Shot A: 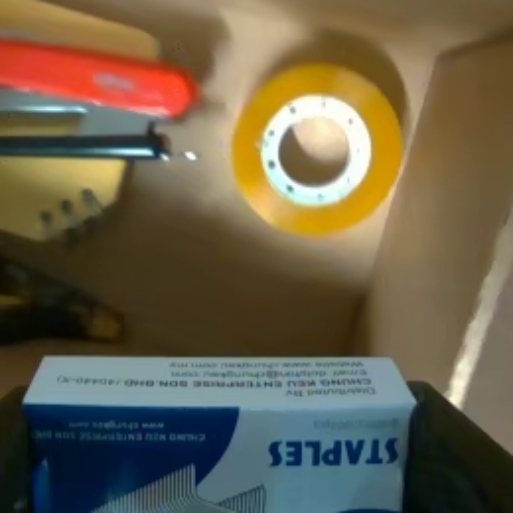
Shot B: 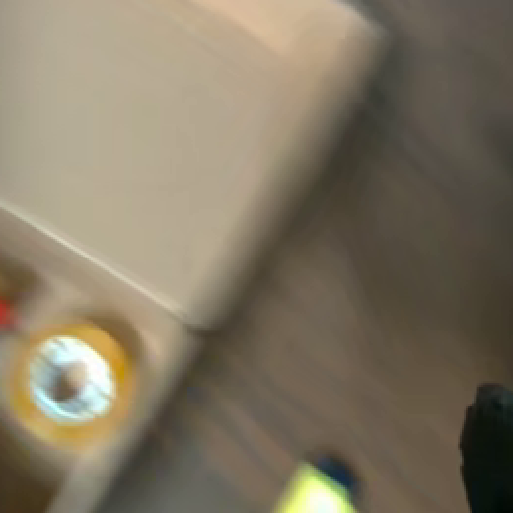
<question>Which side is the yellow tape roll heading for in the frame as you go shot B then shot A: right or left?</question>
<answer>right</answer>
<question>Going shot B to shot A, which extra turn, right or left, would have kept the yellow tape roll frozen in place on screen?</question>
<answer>right</answer>
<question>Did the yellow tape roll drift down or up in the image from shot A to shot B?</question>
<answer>down</answer>
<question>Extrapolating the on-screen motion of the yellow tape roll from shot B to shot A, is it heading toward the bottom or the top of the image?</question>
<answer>the top</answer>
